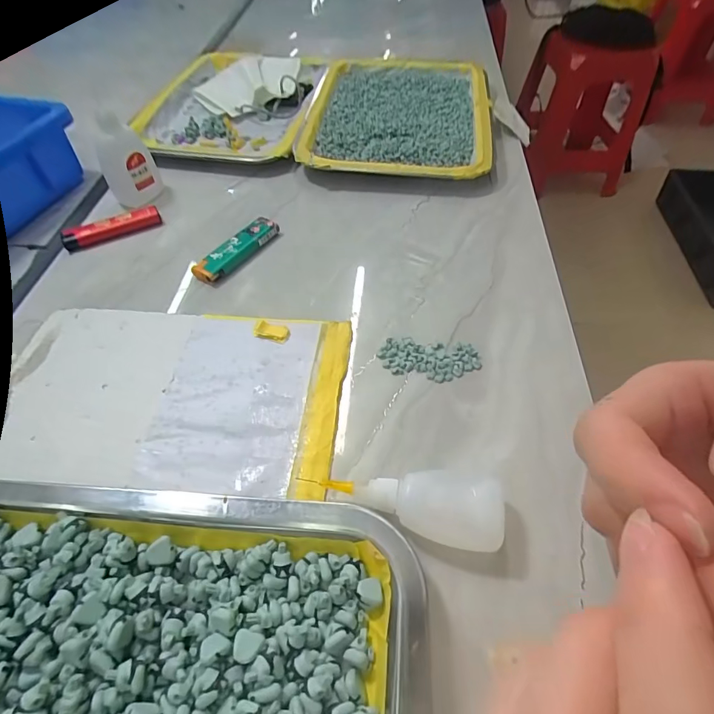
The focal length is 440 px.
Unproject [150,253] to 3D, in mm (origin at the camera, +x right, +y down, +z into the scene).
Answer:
(-171, -85, 363)

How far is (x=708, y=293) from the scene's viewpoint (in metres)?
1.397

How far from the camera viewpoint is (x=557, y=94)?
1.875m

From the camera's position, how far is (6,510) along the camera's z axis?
0.220m

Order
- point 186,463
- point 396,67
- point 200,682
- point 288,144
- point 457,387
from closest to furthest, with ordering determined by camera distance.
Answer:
point 200,682
point 186,463
point 457,387
point 288,144
point 396,67

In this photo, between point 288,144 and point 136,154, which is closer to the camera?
point 136,154

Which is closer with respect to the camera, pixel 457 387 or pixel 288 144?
pixel 457 387

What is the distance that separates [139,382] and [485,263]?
0.268 meters

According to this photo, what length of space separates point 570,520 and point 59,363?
1.062 ft

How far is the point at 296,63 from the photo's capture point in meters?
0.572

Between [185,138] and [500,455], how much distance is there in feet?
1.509

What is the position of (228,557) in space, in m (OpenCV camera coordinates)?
(-0.061, 0.095, 0.207)

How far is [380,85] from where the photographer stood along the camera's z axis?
21.30 inches

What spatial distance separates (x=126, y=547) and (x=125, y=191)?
0.329 metres

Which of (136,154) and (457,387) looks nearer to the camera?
(457,387)

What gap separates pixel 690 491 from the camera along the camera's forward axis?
90 millimetres

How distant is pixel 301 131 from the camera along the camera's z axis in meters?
0.440

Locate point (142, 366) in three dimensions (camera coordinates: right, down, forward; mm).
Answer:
(-142, 6, 290)

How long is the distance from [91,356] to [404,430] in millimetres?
214

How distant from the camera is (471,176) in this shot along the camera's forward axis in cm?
39.9

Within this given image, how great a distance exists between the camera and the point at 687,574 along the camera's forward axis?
0.264 feet

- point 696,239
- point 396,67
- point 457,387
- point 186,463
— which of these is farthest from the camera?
point 696,239

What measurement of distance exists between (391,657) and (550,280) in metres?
0.269
